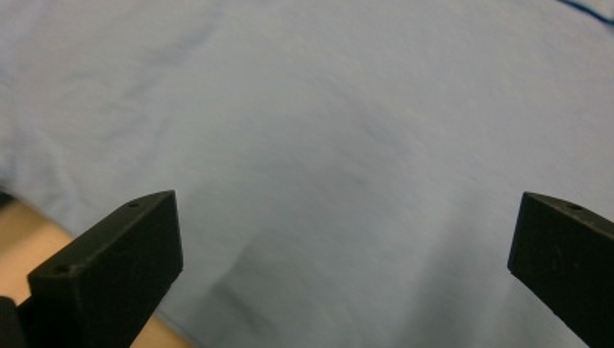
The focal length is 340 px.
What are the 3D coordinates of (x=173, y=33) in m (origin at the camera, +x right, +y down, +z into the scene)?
(-0.060, -0.063, 0.155)

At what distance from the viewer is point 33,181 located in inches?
4.94

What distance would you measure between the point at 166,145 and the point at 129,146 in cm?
1.4

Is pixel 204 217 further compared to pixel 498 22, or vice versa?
pixel 498 22

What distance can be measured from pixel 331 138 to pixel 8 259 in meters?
0.120

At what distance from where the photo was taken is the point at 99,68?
5.77 inches

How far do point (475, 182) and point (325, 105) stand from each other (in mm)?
69

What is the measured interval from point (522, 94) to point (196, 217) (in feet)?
0.497

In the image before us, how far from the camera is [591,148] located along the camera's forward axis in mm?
144

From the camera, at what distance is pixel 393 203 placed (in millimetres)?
131

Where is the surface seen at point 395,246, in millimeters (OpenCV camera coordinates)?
(33, 27, 125)

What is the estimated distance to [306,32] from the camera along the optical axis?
157mm

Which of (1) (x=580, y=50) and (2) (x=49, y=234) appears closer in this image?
(2) (x=49, y=234)

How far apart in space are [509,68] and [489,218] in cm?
7.7

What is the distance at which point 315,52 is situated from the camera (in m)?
0.153

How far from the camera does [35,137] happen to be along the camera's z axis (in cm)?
13.2

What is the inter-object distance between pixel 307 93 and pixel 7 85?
0.405ft

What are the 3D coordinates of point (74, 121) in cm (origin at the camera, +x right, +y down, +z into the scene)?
(-9.2, -2.1, 13.6)

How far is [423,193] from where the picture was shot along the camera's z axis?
0.134m

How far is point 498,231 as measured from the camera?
13.0cm
